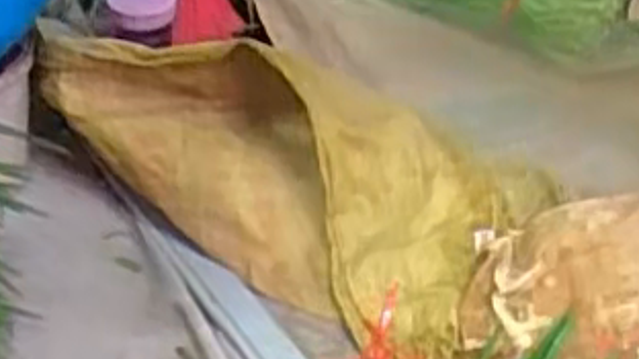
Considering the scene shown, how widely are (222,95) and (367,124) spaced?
0.136m

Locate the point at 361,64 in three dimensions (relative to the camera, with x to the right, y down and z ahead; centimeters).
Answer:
(4.3, -11.8, 118.4)

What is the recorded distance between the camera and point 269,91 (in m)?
1.034

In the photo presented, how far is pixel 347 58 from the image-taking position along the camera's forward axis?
1196 millimetres

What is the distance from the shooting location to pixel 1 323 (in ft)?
3.238

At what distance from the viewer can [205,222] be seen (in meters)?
1.090

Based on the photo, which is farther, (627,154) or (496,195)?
(627,154)

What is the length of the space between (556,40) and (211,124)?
46.2cm

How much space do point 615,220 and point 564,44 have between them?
0.383 metres

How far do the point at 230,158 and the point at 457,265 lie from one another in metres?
0.236

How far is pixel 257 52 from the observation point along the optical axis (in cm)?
99.5

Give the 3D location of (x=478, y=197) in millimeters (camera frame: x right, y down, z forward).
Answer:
(139, 16, 1020)

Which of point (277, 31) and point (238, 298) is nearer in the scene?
point (238, 298)

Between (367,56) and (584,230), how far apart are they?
304 mm

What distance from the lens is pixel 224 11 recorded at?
1.239 metres

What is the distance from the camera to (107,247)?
1115mm

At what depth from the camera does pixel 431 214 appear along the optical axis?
103.8 cm

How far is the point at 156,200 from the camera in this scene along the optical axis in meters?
1.103

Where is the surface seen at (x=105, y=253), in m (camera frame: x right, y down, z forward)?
(-0.209, 0.072, 1.113)

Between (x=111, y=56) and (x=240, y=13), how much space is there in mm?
217
